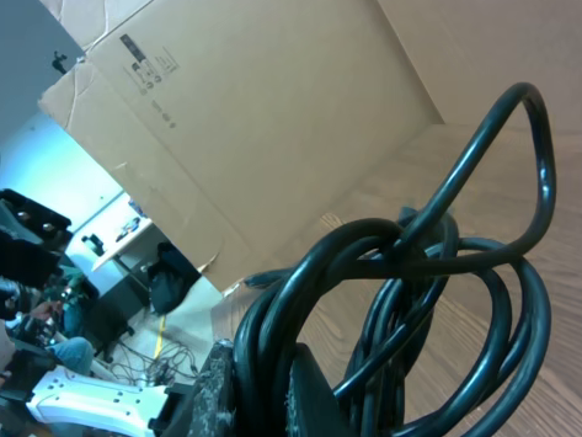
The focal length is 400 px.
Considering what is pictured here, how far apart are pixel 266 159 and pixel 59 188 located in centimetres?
285.2

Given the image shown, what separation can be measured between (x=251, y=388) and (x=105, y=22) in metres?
0.99

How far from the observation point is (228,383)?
0.237ft

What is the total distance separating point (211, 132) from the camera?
0.98 metres

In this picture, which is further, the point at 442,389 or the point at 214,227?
the point at 214,227

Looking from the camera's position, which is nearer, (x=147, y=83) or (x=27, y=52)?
(x=147, y=83)

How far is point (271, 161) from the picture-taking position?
40.89 inches

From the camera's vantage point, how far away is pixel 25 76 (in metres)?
2.95

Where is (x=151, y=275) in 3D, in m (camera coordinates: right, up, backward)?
(-1.157, -0.471, -3.290)

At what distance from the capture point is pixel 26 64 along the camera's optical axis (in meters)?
2.93

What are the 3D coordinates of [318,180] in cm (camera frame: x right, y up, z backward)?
(7.2, 10.3, -108.2)

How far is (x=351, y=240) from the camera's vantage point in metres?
0.09

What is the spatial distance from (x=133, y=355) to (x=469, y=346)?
9.681 feet

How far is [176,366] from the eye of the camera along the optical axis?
7.997 feet

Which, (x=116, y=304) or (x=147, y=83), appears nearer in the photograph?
(x=147, y=83)

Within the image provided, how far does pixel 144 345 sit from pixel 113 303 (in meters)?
0.59

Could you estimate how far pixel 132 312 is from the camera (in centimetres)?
342.2

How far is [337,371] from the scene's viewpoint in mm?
620

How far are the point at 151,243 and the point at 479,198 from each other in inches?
123.27

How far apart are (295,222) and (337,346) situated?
480 mm

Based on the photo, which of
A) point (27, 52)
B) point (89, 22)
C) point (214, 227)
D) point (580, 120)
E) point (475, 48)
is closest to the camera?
point (580, 120)

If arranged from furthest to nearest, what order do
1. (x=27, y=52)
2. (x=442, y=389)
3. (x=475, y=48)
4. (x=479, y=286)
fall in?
1. (x=27, y=52)
2. (x=475, y=48)
3. (x=479, y=286)
4. (x=442, y=389)

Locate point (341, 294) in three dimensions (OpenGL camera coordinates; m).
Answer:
(0.095, -0.144, -0.760)
